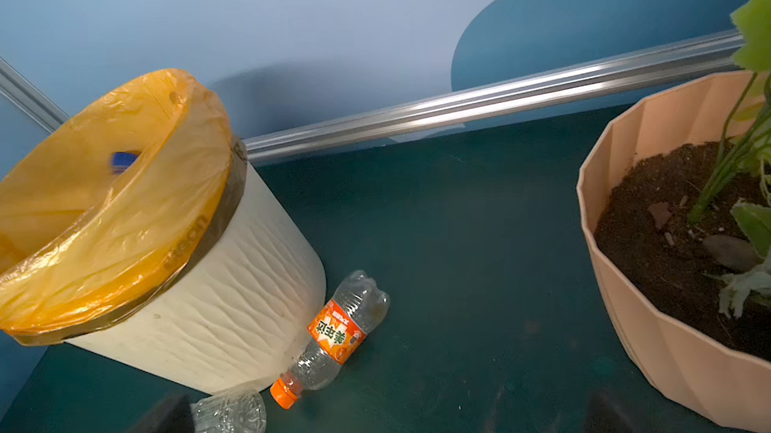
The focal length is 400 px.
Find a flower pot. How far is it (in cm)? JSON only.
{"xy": [752, 395], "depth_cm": 21.2}
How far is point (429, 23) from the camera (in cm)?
51.8
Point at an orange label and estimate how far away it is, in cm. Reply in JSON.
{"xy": [334, 330], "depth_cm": 43.4}
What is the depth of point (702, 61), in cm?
43.5
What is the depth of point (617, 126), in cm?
29.9
